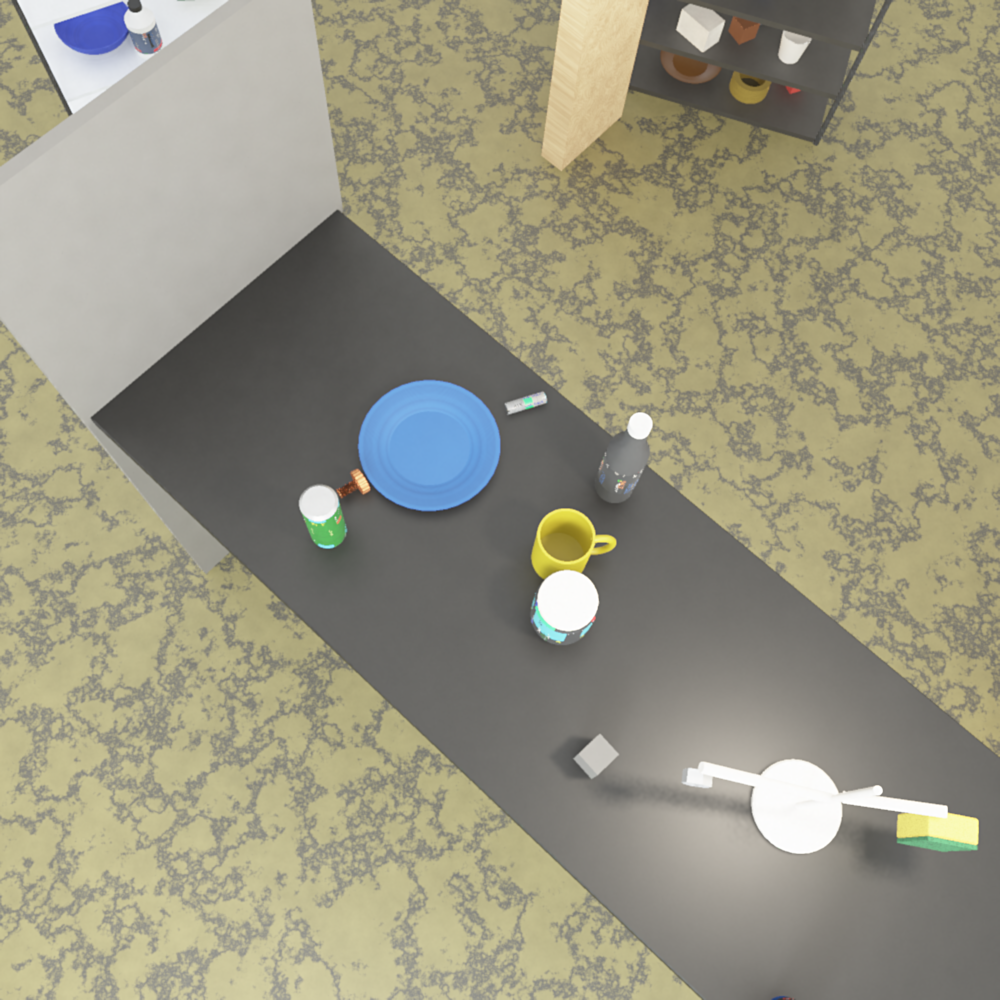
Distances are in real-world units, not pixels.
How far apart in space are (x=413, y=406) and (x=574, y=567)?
1.226ft

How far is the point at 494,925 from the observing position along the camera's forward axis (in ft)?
7.03

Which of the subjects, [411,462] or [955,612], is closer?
[411,462]

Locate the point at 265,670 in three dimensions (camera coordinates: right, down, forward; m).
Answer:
(-0.528, 0.384, 2.301)

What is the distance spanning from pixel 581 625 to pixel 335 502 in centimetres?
37.8

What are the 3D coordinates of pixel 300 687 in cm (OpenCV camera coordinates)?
(-44.8, 42.1, 229.2)

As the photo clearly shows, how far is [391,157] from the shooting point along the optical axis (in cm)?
279.6

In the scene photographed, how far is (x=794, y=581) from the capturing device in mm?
2437

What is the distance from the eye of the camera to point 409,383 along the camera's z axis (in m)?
1.60

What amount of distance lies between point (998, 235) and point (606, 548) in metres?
1.96

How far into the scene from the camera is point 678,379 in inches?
102.64

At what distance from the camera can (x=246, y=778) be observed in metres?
2.22

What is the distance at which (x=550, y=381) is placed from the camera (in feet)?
8.49

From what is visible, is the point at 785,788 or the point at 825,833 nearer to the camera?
the point at 785,788

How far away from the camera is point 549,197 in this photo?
2777 millimetres

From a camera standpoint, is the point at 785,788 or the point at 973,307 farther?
the point at 973,307

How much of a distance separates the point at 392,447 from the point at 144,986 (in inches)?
51.17
